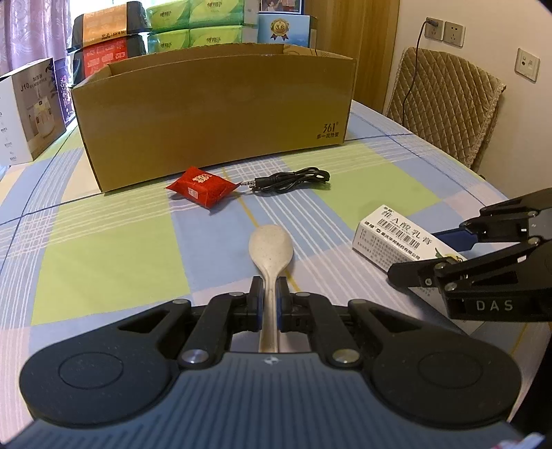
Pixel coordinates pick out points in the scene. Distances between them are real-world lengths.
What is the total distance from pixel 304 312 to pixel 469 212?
295mm

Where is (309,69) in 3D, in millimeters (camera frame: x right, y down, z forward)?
(45, -176, 265)

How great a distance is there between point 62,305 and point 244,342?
15.3 centimetres

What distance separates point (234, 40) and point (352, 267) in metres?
0.508

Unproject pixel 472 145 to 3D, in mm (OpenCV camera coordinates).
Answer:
(650, -238, 619)

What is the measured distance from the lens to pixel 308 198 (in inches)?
10.47

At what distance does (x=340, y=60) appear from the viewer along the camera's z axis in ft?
0.885

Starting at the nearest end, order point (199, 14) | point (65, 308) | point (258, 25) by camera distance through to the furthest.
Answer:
point (65, 308) → point (199, 14) → point (258, 25)

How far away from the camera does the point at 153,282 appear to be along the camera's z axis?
0.178 m

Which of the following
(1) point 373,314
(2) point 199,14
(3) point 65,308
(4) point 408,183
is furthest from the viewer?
(2) point 199,14

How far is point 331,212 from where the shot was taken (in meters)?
0.248

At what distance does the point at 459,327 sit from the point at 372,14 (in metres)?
1.030

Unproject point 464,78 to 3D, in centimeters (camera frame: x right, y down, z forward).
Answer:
(63.4, -46.2, 56.7)

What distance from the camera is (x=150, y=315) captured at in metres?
0.077

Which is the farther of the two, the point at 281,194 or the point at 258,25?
the point at 258,25

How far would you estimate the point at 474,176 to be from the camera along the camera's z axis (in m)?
0.336

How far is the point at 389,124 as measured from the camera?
0.463m

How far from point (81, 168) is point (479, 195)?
1.968 ft

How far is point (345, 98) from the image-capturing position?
0.312 meters

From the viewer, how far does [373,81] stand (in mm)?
894

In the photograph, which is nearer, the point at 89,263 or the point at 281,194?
the point at 89,263

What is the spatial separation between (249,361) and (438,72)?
0.994m

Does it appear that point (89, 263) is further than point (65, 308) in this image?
Yes
